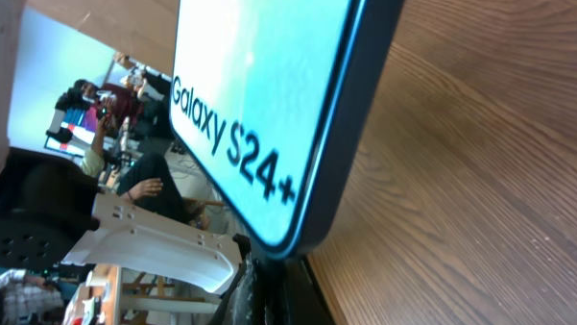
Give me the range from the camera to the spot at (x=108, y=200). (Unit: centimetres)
32 cm
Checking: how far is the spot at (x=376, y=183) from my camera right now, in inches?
19 in
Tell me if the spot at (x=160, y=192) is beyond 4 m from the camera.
no
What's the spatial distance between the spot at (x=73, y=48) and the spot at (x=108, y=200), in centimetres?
390 cm
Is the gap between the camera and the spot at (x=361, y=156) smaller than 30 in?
yes
